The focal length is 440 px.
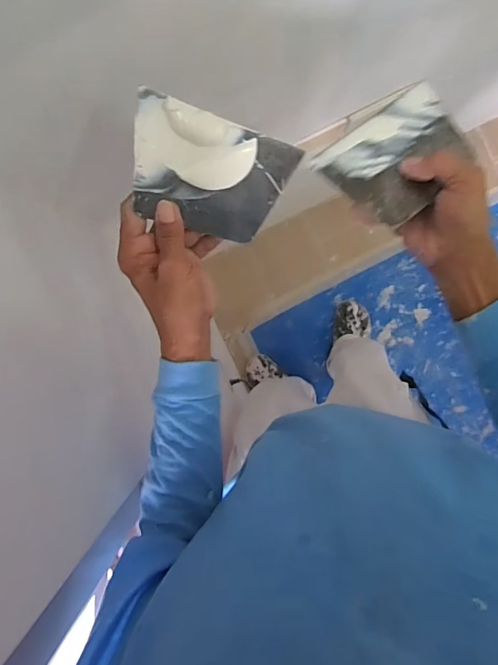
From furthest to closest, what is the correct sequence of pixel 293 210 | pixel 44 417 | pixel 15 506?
pixel 293 210
pixel 44 417
pixel 15 506

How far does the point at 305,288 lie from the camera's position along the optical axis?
58.58 inches

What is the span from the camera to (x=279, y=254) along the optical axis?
1462 millimetres

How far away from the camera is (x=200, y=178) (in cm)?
37.8

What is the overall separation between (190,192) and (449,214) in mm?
225

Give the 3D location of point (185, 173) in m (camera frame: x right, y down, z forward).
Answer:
(-0.054, -0.134, 0.372)

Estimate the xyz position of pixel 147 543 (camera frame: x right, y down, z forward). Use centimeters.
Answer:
(-9.5, 19.6, 41.1)

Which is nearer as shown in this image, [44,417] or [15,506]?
[15,506]

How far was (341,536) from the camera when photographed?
28.6 centimetres

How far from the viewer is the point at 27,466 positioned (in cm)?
33.3

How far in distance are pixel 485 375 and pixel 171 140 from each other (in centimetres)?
34.7

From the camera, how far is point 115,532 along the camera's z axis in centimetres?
41.1

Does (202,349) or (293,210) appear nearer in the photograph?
(202,349)

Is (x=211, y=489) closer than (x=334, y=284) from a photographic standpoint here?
Yes

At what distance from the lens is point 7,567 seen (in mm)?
307

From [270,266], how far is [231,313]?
8.02 inches

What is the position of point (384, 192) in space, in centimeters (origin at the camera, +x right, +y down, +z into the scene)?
(12.0, -12.3, 39.1)

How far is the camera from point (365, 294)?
1485mm

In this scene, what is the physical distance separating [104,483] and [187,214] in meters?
0.253

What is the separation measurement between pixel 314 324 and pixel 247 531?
47.65 inches

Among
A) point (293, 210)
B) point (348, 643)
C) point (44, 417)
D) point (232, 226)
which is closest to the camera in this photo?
point (348, 643)

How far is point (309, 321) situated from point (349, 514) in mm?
1221

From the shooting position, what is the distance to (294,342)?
152.0 cm
